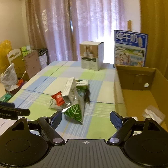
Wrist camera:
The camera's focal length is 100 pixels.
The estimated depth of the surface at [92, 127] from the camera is 12 in.
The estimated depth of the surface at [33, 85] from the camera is 22 in.
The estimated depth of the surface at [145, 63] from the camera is 26 in.
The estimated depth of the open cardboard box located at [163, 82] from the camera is 11 in.
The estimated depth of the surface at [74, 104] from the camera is 13 in.
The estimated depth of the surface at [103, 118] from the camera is 13 in.
